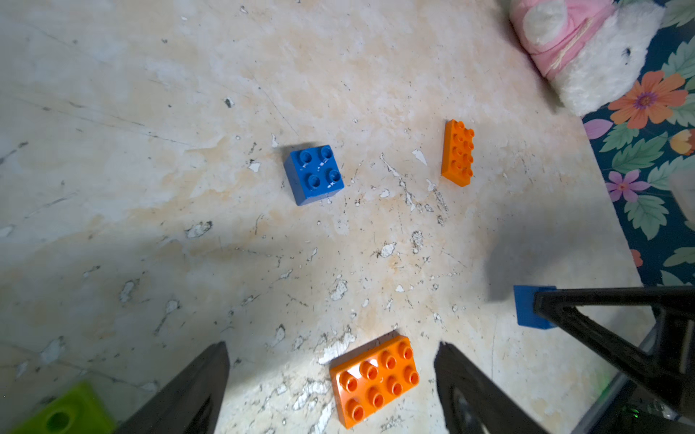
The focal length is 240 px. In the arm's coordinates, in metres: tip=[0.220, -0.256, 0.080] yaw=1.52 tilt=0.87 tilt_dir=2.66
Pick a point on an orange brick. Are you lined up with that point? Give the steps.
Orange brick: pixel (373, 378)
Spot straight below the gripper: (287, 333)
Error right in the picture ≈ 0.057 m
Error up in the picture ≈ -0.028 m
Picture right, in the arm's axes = (cos(yaw), sin(yaw)) = (cos(1.52), sin(1.52)) = (0.051, 0.999)
Picture up, in the arm's axes = (-sin(yaw), cos(yaw)) = (-0.999, 0.051)
Move = error right · picture right + error up · picture up = 0.057 · (0.051, 0.999) + (-0.028) · (-0.999, 0.051) = (0.031, 0.056) m
Target = tip + move = (0.220, -0.256) + (0.031, 0.056) = (0.251, -0.200) m
Distance to move = √(0.031² + 0.056²) = 0.064 m
Lined up (within 0.02 m)? 0.064 ≥ 0.02, so no
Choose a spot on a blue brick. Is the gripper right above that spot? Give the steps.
Blue brick: pixel (315, 177)
Spot straight below the gripper: (287, 333)
Error right in the picture ≈ 0.007 m
Error up in the picture ≈ 0.092 m
Picture right, in the arm's axes = (cos(yaw), sin(yaw)) = (cos(1.52), sin(1.52)) = (0.051, 0.999)
Picture up, in the arm's axes = (-sin(yaw), cos(yaw)) = (-0.999, 0.051)
Move = error right · picture right + error up · picture up = 0.007 · (0.051, 0.999) + 0.092 · (-0.999, 0.051) = (-0.092, 0.012) m
Target = tip + move = (0.220, -0.256) + (-0.092, 0.012) = (0.128, -0.244) m
Distance to move = √((-0.092)² + 0.012²) = 0.093 m
Lined up (within 0.02 m)? 0.093 ≥ 0.02, so no
